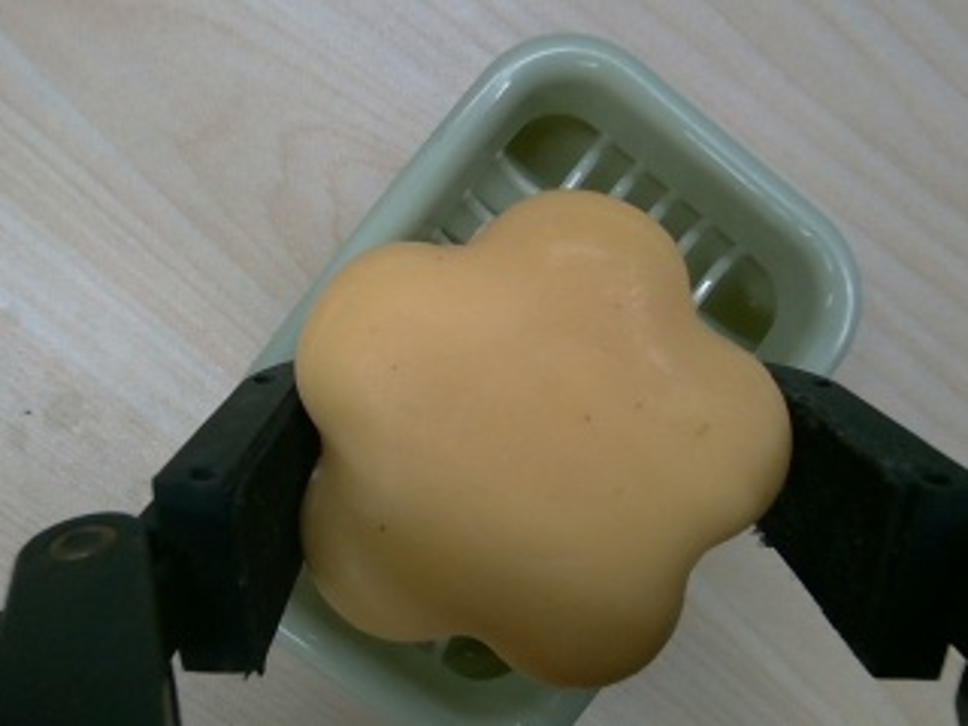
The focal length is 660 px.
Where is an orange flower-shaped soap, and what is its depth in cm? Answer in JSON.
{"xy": [558, 434], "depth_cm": 7.4}
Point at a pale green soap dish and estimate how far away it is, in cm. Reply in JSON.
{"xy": [570, 119], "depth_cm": 12.7}
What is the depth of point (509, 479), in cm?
7.3
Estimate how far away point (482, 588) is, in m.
0.073
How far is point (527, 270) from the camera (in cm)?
7.7
